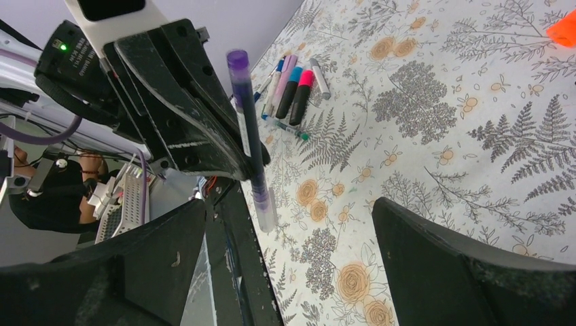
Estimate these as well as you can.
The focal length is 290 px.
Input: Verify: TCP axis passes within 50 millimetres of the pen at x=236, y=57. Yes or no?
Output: No.
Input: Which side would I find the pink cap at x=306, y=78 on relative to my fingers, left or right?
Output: Right.
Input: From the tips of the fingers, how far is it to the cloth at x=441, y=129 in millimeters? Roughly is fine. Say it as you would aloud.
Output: Two hundred thirty-three millimetres.
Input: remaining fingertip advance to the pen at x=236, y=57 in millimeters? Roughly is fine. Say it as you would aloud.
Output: Thirty-four millimetres.
